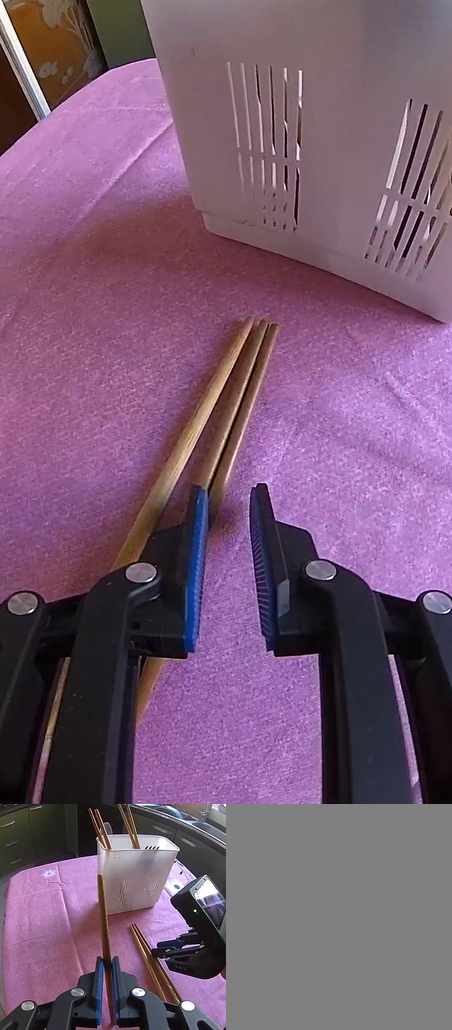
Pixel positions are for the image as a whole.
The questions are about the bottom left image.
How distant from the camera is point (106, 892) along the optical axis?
28.6 centimetres

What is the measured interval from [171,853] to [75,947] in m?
0.245

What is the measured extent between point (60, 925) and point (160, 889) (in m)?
0.225

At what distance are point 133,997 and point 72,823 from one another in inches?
69.62

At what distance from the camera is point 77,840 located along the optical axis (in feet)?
5.100

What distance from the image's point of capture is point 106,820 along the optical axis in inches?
42.72

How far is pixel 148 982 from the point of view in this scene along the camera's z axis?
10.13 inches

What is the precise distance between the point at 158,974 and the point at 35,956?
0.765ft

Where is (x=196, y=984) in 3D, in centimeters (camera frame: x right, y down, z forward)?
(16.3, 13.0, 25.7)

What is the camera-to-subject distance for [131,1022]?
6.5cm

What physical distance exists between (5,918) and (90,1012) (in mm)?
350

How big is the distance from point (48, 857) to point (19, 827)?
563 mm

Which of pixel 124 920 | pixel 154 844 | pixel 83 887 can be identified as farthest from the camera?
pixel 83 887

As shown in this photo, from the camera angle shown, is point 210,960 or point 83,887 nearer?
point 210,960

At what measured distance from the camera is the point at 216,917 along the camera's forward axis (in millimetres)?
149

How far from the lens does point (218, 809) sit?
2.684 feet

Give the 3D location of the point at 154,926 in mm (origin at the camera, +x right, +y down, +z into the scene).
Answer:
(90, 20, 338)

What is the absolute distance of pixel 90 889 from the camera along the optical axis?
39.5 cm

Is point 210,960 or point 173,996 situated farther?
point 173,996

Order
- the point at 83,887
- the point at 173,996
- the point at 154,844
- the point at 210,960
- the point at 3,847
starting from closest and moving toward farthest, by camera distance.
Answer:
the point at 210,960 < the point at 173,996 < the point at 154,844 < the point at 83,887 < the point at 3,847

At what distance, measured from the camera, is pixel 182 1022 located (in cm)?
5.6

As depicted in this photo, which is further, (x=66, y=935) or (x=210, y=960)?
(x=66, y=935)

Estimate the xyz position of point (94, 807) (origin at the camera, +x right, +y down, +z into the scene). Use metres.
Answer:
(-0.138, -0.910, 1.074)
